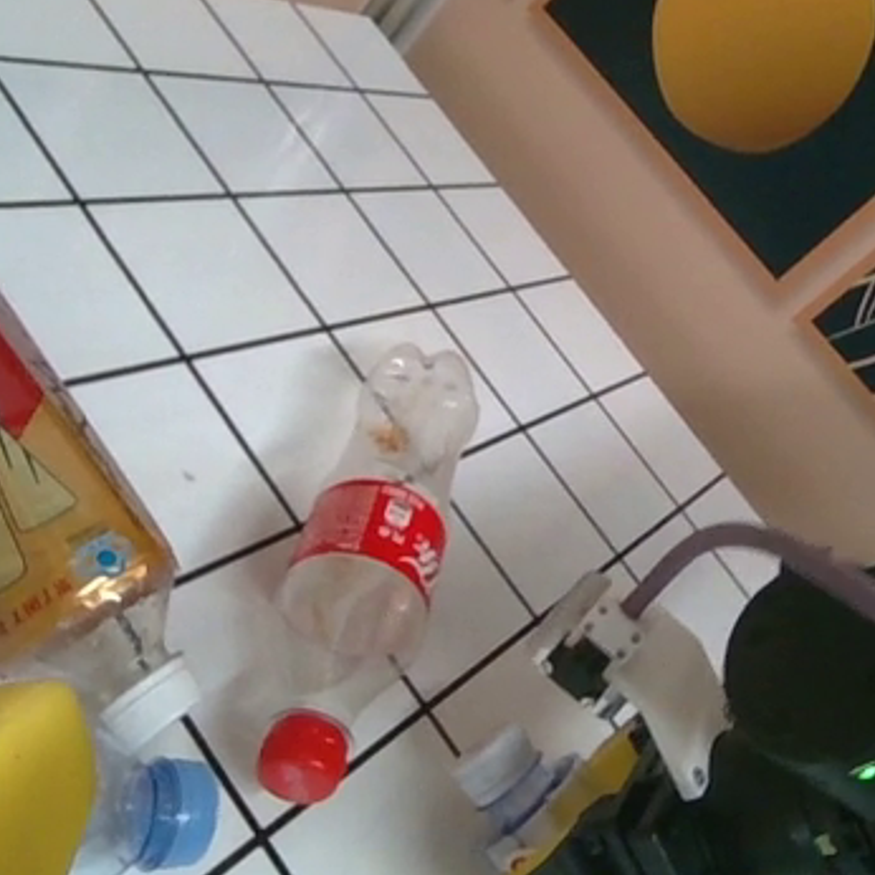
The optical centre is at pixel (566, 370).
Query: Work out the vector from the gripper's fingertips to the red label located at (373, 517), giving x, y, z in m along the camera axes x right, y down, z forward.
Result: (-0.081, 0.026, 0.316)
